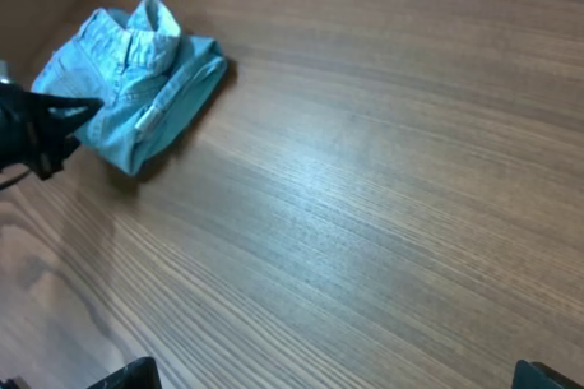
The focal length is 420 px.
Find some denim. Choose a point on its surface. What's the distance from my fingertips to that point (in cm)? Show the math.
Where the fingertips would meet: pixel (344, 380), depth: about 9.5 cm
Denim: pixel (133, 63), depth: about 49.2 cm
Forward = object depth - fingertip depth = 49.2 - 9.5 = 39.7 cm
Right of the fingertips: about -25.4 cm
Down from the fingertips: about -23.3 cm
Total distance = sqrt(forward^2 + right^2 + down^2) = sqrt(39.7^2 + (-25.4)^2 + (-23.3)^2) = 52.6 cm
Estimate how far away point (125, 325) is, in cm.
45.6
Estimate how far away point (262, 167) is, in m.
0.465
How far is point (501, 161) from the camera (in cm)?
37.7
